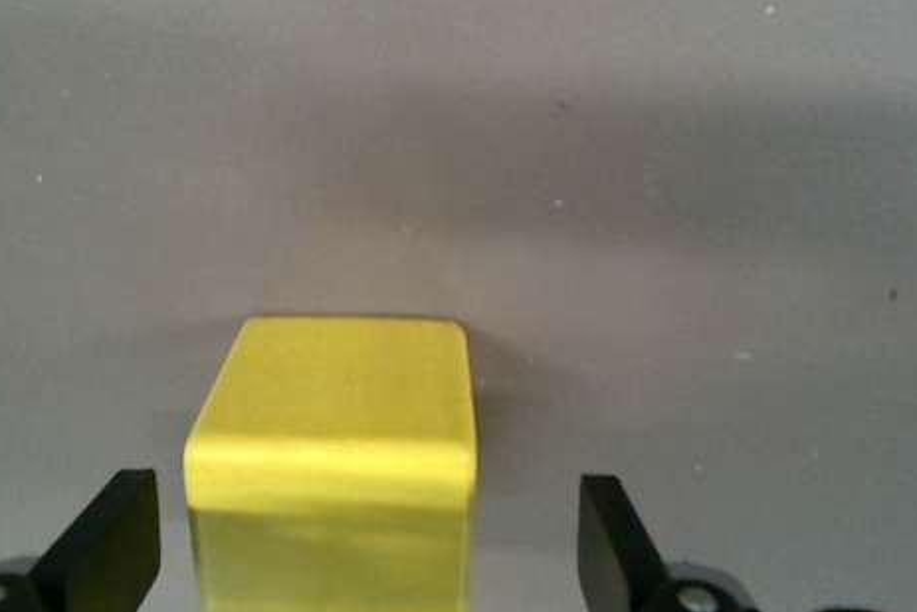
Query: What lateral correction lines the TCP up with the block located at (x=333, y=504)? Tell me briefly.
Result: It comes to 0.5 cm left.
